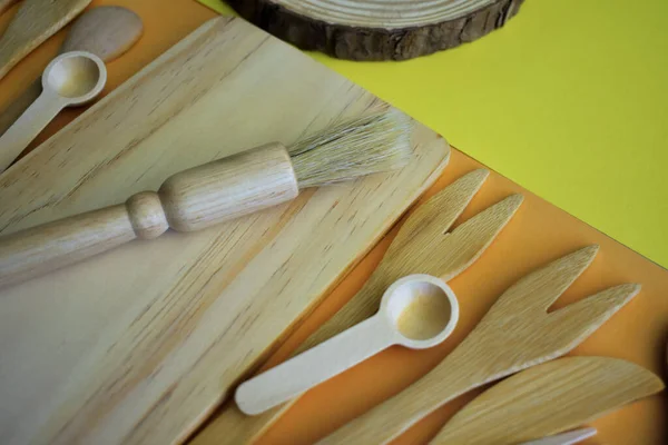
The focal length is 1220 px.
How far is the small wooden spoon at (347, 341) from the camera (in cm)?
40.6
